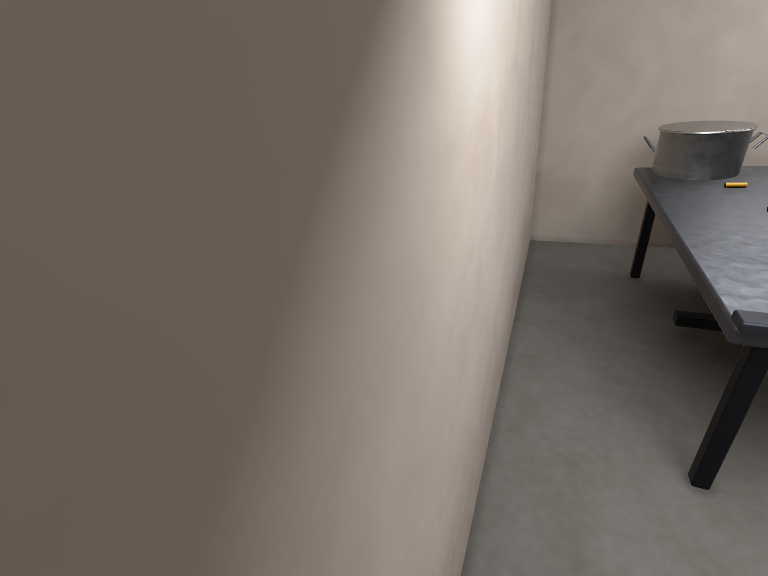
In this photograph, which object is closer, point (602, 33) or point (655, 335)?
point (655, 335)

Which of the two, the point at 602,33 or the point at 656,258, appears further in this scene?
the point at 656,258

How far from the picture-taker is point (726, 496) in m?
1.416

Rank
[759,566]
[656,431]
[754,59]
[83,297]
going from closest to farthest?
1. [83,297]
2. [759,566]
3. [656,431]
4. [754,59]

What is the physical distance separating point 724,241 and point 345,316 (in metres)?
1.844

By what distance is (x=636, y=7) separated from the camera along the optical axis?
2625 millimetres

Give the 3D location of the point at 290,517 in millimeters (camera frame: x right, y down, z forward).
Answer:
(-67, 165, 275)

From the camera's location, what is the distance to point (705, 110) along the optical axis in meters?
2.741

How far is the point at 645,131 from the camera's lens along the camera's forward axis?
2929 millimetres

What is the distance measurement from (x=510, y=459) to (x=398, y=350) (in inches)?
57.08

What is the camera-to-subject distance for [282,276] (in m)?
0.238

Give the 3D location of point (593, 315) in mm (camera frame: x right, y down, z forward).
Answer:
(1365, 179, 2491)

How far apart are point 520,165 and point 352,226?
1676mm

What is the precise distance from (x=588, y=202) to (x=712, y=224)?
1733 mm

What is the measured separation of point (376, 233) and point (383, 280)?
0.053 m

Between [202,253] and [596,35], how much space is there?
3558 millimetres

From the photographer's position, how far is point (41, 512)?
0.131 metres

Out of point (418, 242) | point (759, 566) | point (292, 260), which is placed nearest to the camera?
point (292, 260)

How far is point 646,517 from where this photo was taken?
1379 millimetres

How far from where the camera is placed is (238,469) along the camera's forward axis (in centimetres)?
21.9

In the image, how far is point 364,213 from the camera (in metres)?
0.334

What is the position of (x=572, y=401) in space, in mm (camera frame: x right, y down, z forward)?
(927, 558, 1881)

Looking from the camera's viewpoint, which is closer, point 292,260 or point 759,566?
point 292,260
